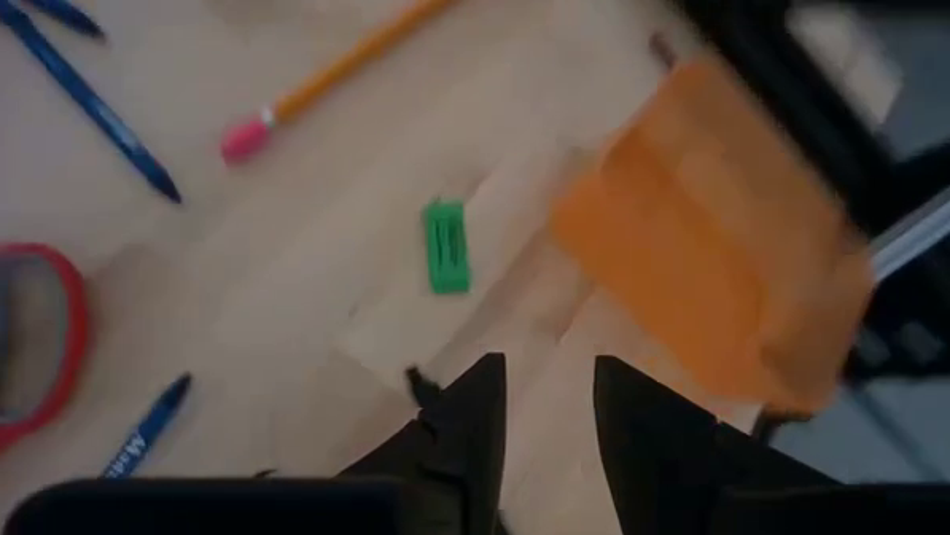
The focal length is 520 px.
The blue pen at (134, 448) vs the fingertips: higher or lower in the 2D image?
lower

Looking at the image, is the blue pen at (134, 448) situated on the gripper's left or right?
left

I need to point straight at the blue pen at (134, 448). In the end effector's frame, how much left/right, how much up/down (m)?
left: 0.162 m; down: 0.075 m

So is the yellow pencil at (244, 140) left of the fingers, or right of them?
left

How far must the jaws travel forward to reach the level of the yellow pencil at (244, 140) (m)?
0.155 m

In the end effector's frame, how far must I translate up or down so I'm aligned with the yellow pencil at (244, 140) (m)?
up: 0.040 m

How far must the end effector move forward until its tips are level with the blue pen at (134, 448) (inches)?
3.0 in

